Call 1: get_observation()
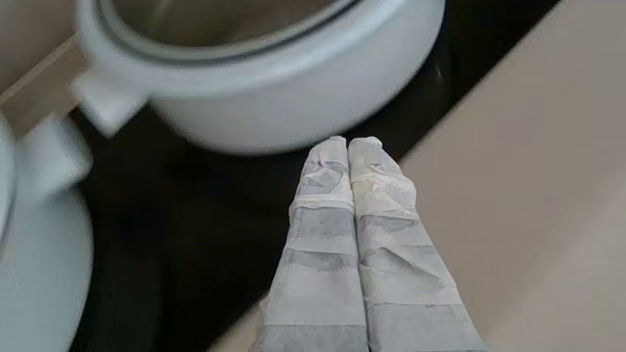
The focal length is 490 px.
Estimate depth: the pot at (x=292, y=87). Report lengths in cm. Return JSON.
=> {"estimate_cm": 37.2}
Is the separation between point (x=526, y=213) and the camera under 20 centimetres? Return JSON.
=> {"estimate": false}
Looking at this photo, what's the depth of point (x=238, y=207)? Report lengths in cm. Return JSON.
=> {"estimate_cm": 42.4}
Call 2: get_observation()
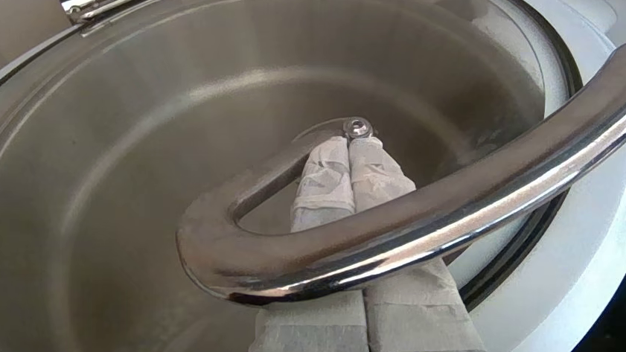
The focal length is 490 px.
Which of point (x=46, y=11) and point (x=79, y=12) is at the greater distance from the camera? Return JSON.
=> {"estimate": "point (x=46, y=11)"}
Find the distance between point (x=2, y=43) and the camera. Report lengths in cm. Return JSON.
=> {"estimate_cm": 31.4}
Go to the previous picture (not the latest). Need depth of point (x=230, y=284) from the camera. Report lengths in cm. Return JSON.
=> {"estimate_cm": 38.8}
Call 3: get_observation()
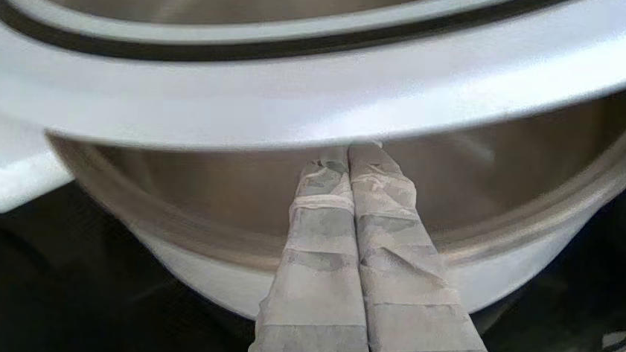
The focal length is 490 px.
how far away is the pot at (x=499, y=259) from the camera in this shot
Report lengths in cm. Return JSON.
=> {"estimate_cm": 16.3}
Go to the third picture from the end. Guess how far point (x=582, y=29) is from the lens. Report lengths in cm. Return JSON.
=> {"estimate_cm": 44.9}
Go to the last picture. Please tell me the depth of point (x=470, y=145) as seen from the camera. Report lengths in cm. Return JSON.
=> {"estimate_cm": 29.1}
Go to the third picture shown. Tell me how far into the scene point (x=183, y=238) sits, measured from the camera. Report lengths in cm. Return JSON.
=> {"estimate_cm": 16.5}
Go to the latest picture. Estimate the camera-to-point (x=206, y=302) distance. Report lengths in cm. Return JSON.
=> {"estimate_cm": 27.2}
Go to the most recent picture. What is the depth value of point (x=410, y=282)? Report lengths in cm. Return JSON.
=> {"estimate_cm": 8.9}
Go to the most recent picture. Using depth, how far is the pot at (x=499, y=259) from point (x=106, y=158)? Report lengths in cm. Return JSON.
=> {"estimate_cm": 15.3}
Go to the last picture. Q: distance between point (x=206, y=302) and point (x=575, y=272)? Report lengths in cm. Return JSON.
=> {"estimate_cm": 21.7}
